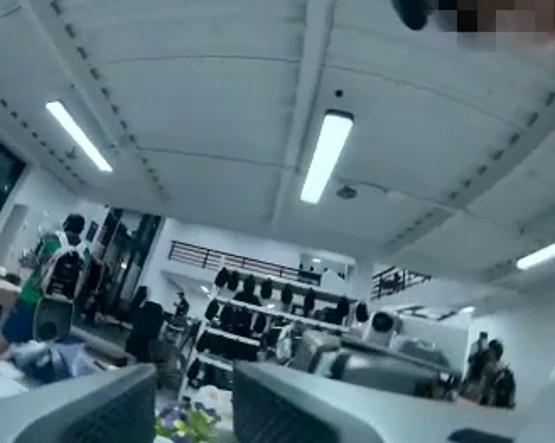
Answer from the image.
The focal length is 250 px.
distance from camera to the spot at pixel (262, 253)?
Around 232.5 inches.
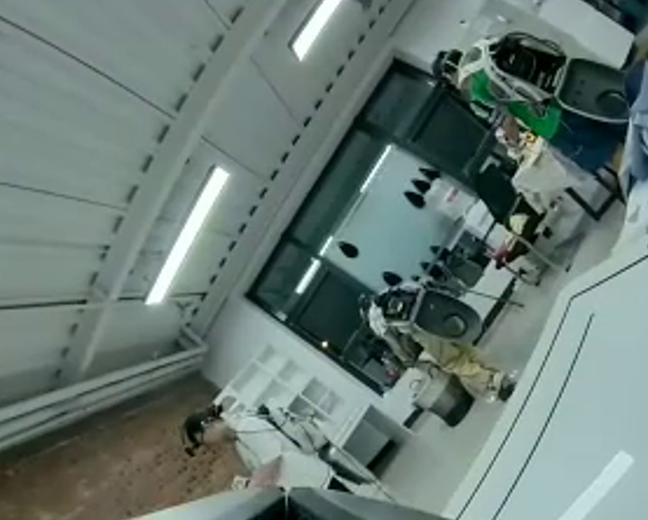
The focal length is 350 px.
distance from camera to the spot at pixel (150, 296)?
Around 98.4 inches.
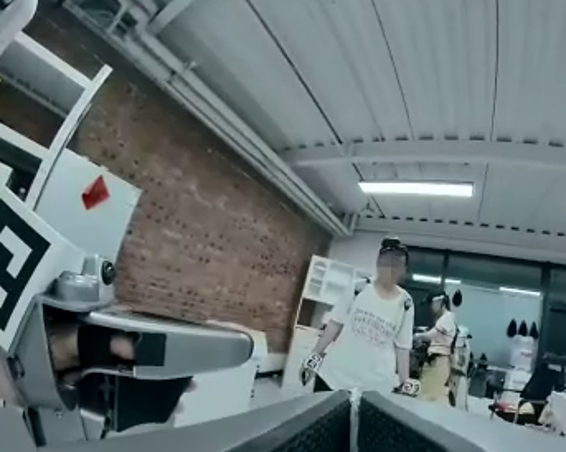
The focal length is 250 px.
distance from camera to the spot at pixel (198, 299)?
Around 101.9 inches.
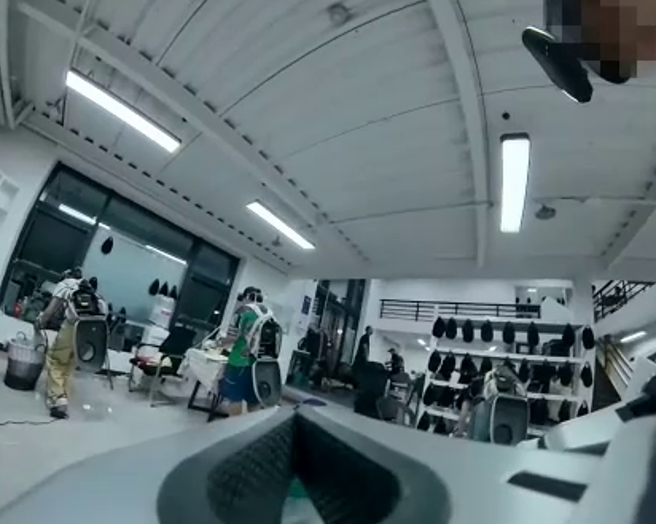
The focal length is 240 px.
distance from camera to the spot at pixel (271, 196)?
Around 122.3 inches.
